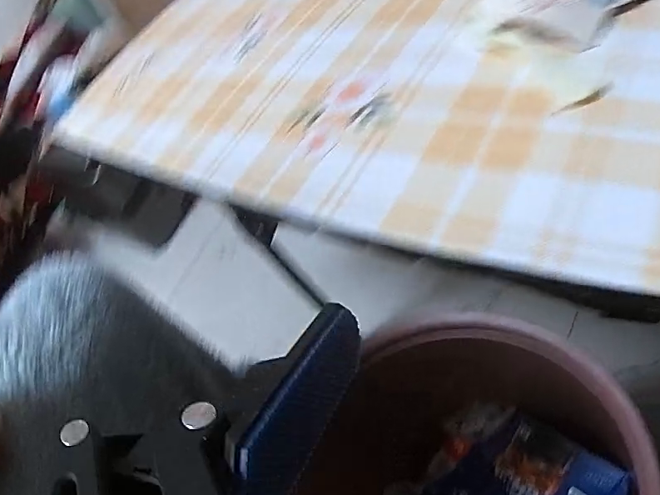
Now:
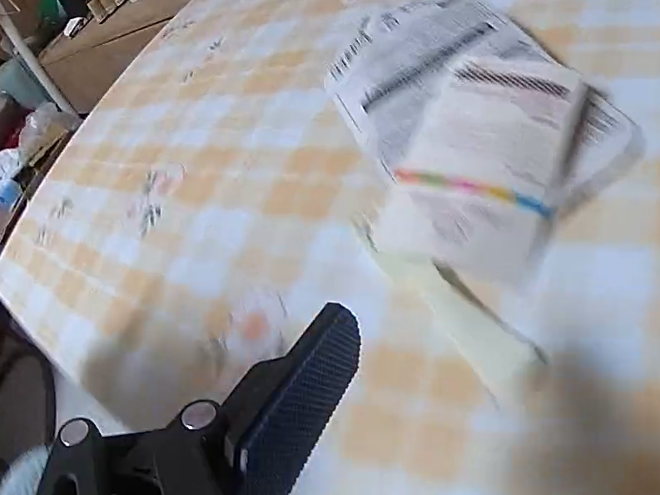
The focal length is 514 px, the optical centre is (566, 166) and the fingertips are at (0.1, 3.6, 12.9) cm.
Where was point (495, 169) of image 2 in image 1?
out of view
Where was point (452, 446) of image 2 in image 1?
[523, 144]
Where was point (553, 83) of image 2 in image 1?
out of view
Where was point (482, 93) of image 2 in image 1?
out of view
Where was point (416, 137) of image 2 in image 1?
out of view
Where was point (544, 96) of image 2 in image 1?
out of view
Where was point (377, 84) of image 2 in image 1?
out of view
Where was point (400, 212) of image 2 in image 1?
[497, 0]
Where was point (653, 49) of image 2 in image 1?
out of view
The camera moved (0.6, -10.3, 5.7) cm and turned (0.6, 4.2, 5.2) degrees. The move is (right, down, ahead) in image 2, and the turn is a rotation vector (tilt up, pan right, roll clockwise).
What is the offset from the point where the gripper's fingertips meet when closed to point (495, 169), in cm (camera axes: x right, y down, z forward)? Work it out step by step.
Same point in image 1: out of view, so can't triangulate
Estimated depth ≈ 21.1 cm
Right of the camera = (x - centre x) * depth / focal length = (495 - 566) * 21.1 / 514 = -2.9 cm
Down from the camera = (y - centre y) * depth / focal length = (169 - 166) * 21.1 / 514 = 0.1 cm
From the fingertips = (right, down, depth) - fingertips = (-2.9, 0.1, 21.1) - (0.1, 3.6, 12.9) = (-3.0, -3.5, 8.2) cm
Between the fingers? no
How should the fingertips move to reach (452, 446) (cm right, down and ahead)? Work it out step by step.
Same point in image 1: (523, 144)
Lens distortion: too large to triangulate
Estimated depth ≈ 15.7 cm
Right of the camera ≈ -4.0 cm
Down from the camera ≈ 9.7 cm
From the fingertips = (right, down, depth) - fingertips = (-4.0, 9.7, 15.7) - (0.1, 3.6, 12.9) = (-4.1, 6.1, 2.8) cm
Between the fingers? no
